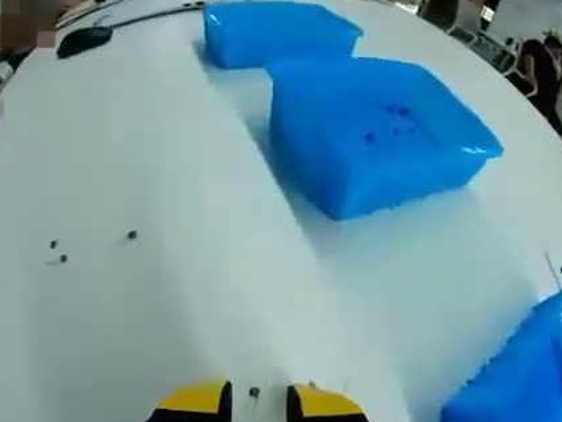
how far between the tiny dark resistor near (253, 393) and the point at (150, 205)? Close to 4.9 inches.
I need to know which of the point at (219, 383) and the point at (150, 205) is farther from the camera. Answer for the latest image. The point at (150, 205) is farther.
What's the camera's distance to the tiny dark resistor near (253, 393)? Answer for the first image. 4.4 inches, roughly.
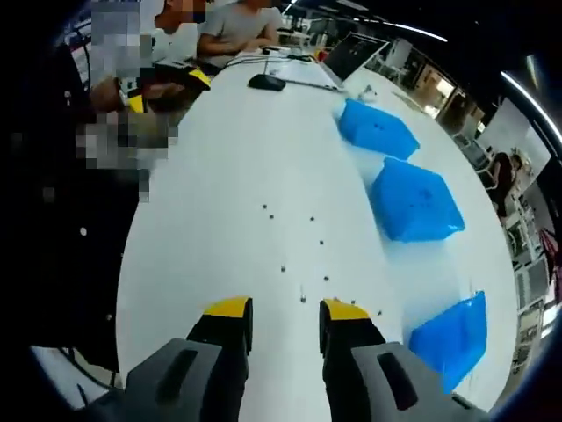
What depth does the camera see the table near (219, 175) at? It's about 9.2 inches away.
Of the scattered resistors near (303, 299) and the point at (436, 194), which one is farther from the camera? The point at (436, 194), I'd say.
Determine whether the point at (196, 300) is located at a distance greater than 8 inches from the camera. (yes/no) No.
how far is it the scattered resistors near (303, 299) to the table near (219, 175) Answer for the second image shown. Approximately 7.2 inches.
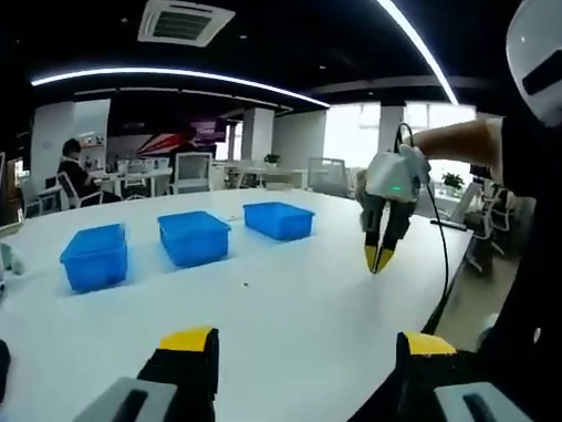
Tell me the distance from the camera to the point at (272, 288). I'd estimate 12.6 inches.
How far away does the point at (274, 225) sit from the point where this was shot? 20.8 inches.
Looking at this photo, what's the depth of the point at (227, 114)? Roughly 203.0 inches from the viewpoint.
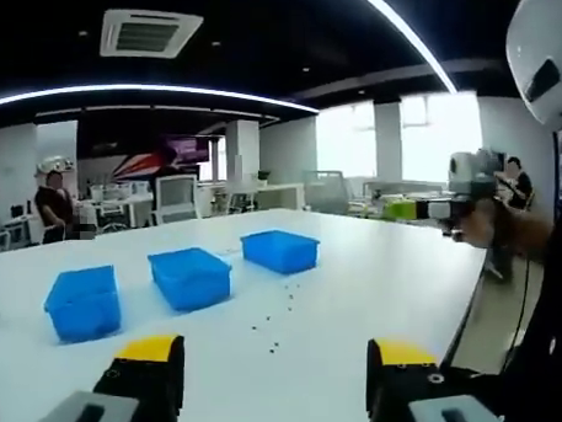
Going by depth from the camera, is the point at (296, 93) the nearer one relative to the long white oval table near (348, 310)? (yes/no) No.
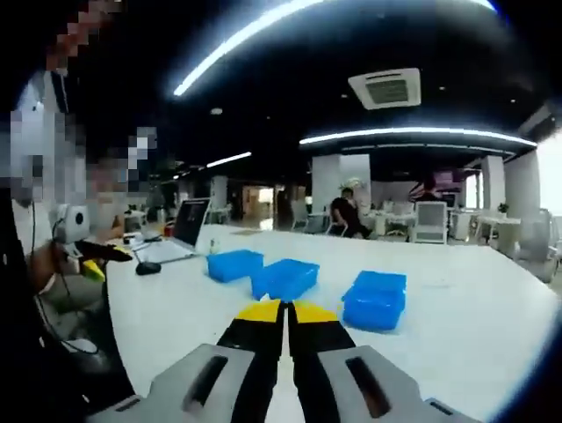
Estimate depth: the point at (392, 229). The point at (392, 229) sits about 144.1 inches away.
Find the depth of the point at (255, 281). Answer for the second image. Depth: 6.9 inches.
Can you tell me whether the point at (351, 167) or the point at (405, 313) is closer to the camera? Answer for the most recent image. Closer: the point at (405, 313)
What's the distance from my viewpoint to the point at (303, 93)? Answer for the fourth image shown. Estimated at 176.5 inches.
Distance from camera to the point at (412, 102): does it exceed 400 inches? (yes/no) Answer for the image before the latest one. No.
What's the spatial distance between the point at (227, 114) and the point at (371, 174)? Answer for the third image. It's about 218.4 inches.
